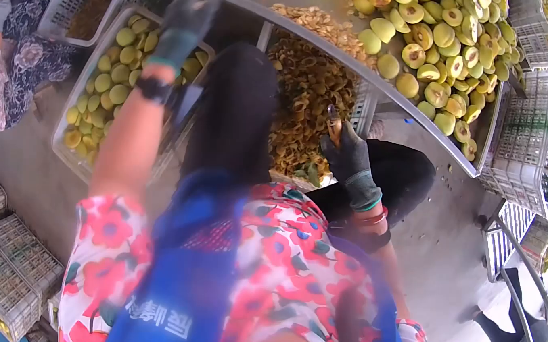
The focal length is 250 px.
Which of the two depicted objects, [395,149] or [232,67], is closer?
[232,67]

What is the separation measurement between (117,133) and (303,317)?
12.11 inches

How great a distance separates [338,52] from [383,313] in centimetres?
44.0

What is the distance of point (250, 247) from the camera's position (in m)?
0.253

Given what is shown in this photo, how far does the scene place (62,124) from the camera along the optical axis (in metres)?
0.567

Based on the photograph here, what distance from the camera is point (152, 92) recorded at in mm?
293

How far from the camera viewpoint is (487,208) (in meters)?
0.993

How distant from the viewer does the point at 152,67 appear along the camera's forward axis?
28.6cm

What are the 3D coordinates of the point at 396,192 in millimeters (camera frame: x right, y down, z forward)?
(277, 49, 509)

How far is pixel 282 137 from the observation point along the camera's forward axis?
0.759 meters

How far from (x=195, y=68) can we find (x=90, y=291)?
573 millimetres

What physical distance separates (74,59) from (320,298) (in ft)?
3.207

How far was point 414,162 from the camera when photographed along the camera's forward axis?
20.64 inches

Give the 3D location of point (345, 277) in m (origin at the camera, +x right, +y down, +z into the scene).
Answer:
(0.090, 0.131, 0.278)

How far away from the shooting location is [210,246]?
0.242 metres

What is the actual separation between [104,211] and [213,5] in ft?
1.055

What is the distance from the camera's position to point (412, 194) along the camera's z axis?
0.476 metres

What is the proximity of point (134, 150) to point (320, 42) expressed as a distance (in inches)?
14.72

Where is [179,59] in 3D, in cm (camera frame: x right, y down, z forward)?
(-13.1, -15.8, 30.7)
